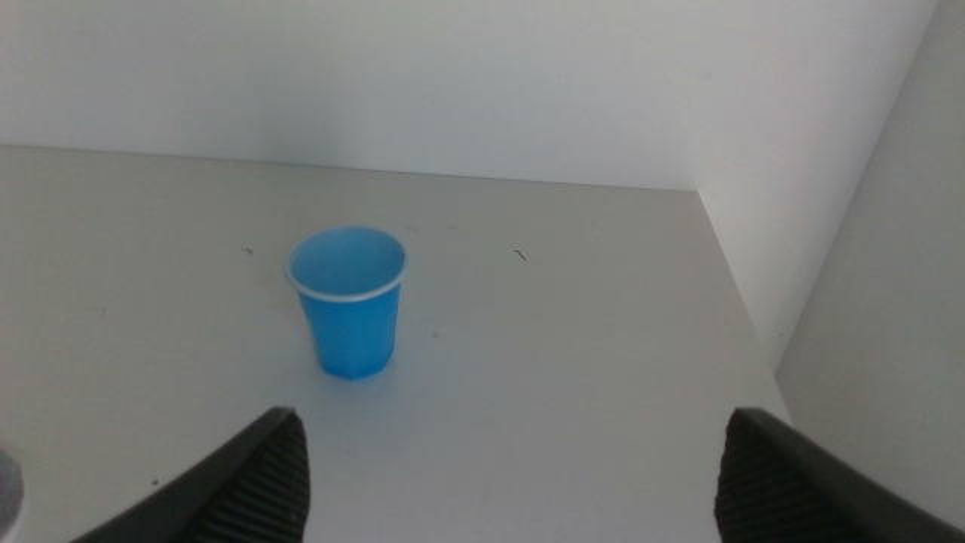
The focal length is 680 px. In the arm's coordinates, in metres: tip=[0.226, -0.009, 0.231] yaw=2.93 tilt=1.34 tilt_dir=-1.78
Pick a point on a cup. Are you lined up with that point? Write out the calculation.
Cup: pixel (347, 261)
Going straight down, the gripper lands: below the picture
Error right in the picture ≈ -0.089 m
Error up in the picture ≈ 0.281 m
Picture right, in the arm's axes = (cos(yaw), sin(yaw)) = (cos(2.93), sin(2.93)) = (-0.978, 0.210)
Picture up, in the arm's axes = (-sin(yaw), cos(yaw)) = (-0.210, -0.978)
Move = error right × picture right + error up × picture up = -0.089 × (-0.978, 0.210) + 0.281 × (-0.210, -0.978) = (0.028, -0.294) m
New position = tip + move = (0.226, -0.009) + (0.028, -0.294) = (0.254, -0.303) m
Distance to move = √(0.028² + (-0.294)²) = 0.295 m
Lined up (within 0.02 m)? 0.295 ≥ 0.02, so no
